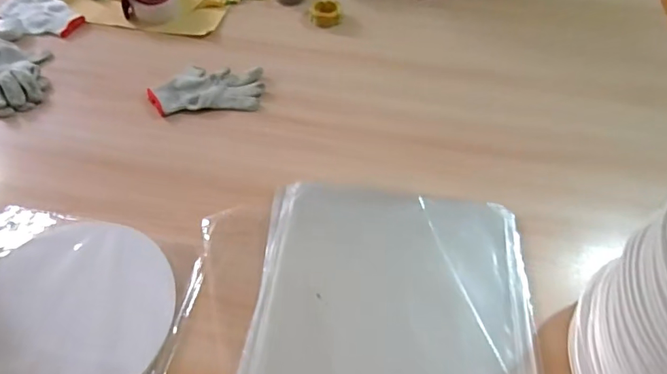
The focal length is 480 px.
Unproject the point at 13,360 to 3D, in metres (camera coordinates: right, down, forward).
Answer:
(-0.349, 0.190, 0.495)

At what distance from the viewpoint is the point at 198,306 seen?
0.556m

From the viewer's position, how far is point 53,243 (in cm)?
57.5

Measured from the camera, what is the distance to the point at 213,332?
0.541 metres

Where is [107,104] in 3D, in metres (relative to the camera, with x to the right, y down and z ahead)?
(-0.373, -0.136, 0.754)

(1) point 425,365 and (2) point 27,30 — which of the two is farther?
(2) point 27,30

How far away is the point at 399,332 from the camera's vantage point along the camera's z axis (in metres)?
0.556

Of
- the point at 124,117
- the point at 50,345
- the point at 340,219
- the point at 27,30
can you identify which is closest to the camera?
the point at 50,345

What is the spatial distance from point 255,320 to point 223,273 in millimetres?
73

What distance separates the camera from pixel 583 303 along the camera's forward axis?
20.70 inches

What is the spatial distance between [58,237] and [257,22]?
0.554 m

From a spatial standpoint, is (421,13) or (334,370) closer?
(334,370)

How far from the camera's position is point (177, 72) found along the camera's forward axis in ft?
2.653

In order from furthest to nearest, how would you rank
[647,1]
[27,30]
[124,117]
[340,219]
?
1. [647,1]
2. [27,30]
3. [124,117]
4. [340,219]

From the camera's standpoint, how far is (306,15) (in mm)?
939

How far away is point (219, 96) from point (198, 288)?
0.346m

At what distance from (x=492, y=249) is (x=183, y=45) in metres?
0.632

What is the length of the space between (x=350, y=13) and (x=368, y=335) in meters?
0.659

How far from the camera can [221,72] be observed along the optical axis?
0.807m

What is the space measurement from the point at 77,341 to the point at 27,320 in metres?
0.070

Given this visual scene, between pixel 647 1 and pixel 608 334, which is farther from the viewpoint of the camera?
pixel 647 1

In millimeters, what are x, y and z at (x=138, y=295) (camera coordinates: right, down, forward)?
(-232, 129, 551)

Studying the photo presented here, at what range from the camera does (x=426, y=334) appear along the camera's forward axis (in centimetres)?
55.7
